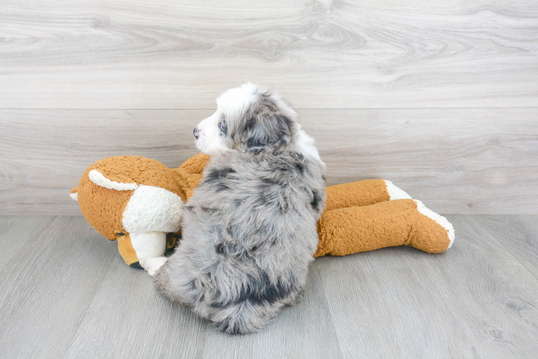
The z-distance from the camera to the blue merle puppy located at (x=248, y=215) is 516 millimeters.
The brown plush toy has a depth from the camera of 603 millimeters.
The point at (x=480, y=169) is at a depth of 765 millimeters.
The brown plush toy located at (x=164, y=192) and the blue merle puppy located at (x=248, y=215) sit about 143 millimeters from each other.
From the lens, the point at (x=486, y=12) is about 683 millimeters away.
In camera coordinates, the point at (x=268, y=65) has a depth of 693 millimeters.
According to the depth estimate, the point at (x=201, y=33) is 678 millimeters from the camera.
